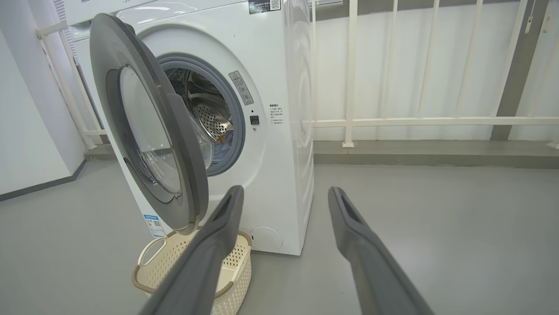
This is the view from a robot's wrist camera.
Prompt: Give me the range from the camera to the white railing at pixel (349, 74).
Response: about 1074 mm

Prompt: Give me the range from the camera to the point at (398, 88).
Response: about 1120 mm

Prompt: Give me the range from the camera to the point at (437, 216).
Response: about 768 mm

Prompt: Give me the range from the camera to the point at (508, 163).
Response: about 1030 mm

Prompt: Give me the range from the camera to the point at (319, 142).
Response: about 1385 mm

